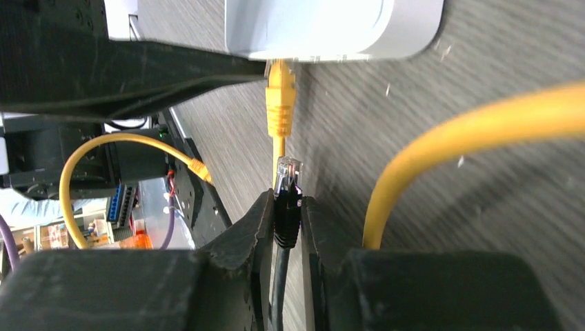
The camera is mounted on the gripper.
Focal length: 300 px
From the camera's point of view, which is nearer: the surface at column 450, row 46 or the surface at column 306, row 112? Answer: surface at column 450, row 46
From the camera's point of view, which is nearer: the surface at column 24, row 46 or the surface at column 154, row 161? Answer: surface at column 24, row 46
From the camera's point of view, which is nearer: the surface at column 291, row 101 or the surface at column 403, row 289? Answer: surface at column 403, row 289
